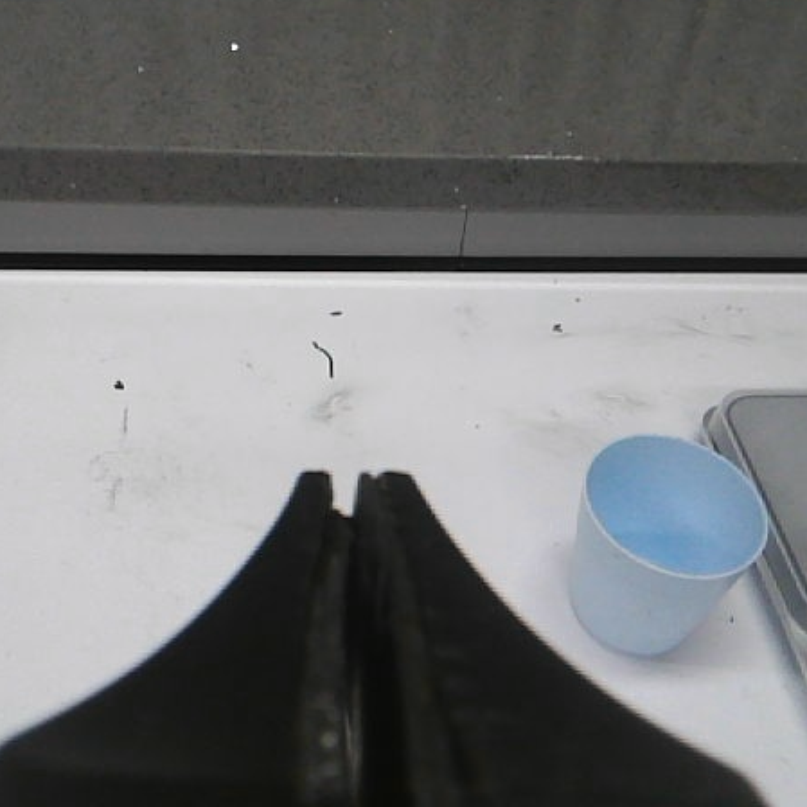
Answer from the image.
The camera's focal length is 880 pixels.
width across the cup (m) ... 0.072
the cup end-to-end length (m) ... 0.101
